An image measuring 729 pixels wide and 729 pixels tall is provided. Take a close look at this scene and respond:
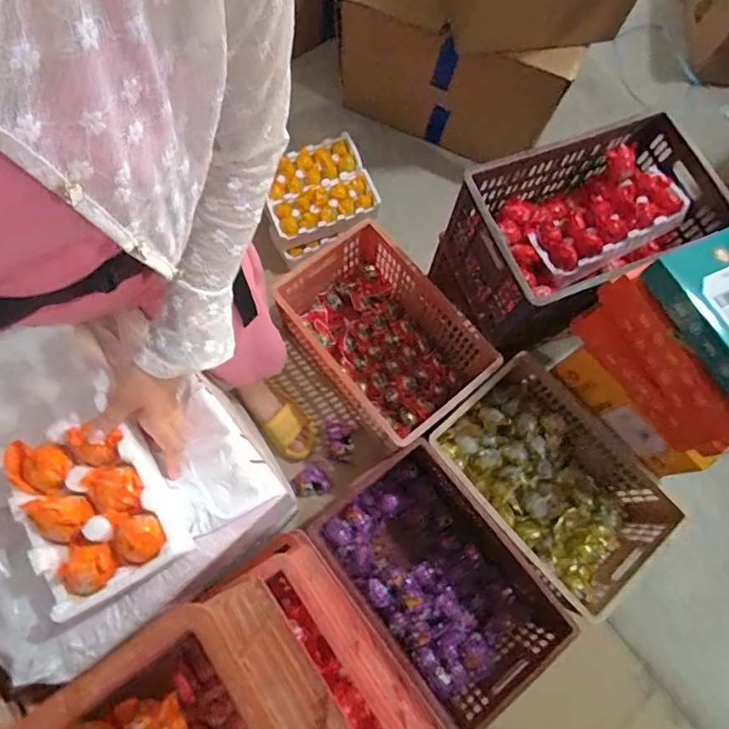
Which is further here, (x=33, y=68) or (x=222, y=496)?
(x=222, y=496)

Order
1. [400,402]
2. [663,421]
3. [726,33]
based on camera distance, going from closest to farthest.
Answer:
[663,421] < [400,402] < [726,33]

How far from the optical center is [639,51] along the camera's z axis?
5.290ft

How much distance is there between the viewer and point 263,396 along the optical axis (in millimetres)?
1223

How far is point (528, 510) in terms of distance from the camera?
1197 mm

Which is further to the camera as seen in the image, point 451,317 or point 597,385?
point 451,317

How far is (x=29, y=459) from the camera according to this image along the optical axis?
0.494 metres

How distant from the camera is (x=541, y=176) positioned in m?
1.153

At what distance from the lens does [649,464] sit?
3.630 ft

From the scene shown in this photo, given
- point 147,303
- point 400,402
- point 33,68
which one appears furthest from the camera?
point 400,402

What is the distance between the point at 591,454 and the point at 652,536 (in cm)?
19.9

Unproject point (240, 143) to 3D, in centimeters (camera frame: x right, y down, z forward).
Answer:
(-9.7, -17.4, 39.3)

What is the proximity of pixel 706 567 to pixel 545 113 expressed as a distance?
122.6cm

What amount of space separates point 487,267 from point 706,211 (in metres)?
0.432

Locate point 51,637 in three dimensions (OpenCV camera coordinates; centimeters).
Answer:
(-30.8, 26.8, 50.5)

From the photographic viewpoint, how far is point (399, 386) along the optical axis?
1.349 m

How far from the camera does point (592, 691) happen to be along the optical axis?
125.8 centimetres

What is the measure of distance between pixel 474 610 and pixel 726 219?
3.129 feet

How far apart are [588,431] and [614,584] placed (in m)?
0.316

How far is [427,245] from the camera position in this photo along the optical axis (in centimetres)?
157.0

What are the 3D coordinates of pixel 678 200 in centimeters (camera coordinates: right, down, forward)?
(62.3, -32.7, 103.7)

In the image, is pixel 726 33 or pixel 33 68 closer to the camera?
pixel 33 68

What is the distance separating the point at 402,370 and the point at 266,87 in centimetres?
104.2
